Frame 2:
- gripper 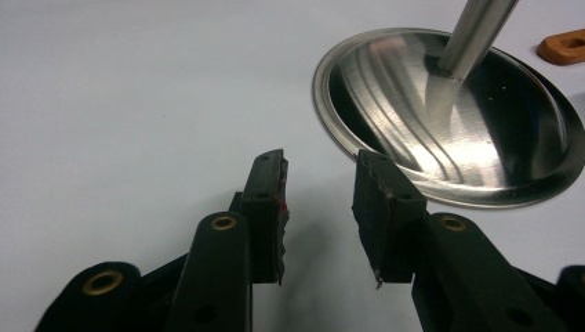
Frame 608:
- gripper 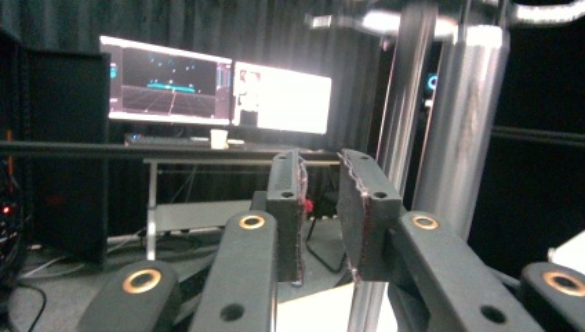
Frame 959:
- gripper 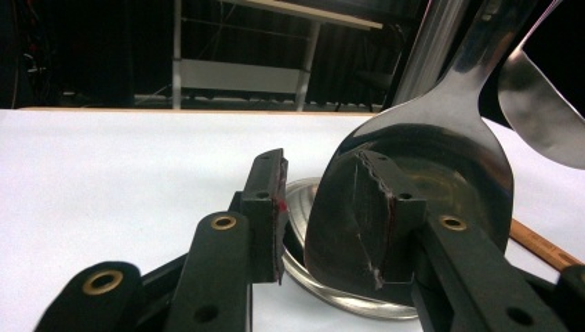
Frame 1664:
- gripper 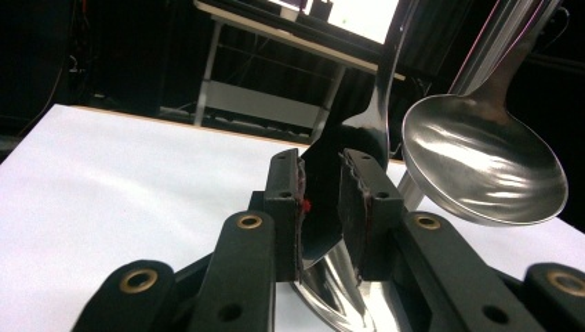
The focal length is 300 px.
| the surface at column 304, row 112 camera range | 1793 mm |
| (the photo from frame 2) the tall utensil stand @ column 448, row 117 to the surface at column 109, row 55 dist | 210 mm |
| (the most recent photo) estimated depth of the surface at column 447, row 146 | 193 mm |
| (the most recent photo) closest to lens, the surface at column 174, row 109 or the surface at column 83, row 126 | the surface at column 83, row 126 |
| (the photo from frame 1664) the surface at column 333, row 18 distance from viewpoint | 1535 mm |
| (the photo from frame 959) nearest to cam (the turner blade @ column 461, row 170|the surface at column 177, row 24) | the turner blade @ column 461, row 170 |
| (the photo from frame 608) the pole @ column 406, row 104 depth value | 163 mm |
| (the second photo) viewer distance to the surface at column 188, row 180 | 1798 mm |
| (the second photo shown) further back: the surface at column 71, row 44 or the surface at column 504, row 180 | the surface at column 71, row 44 |
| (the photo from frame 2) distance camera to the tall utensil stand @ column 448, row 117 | 163 mm |
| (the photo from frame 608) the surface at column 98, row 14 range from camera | 1550 mm |
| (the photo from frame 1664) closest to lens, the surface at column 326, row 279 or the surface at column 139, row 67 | the surface at column 326, row 279 |
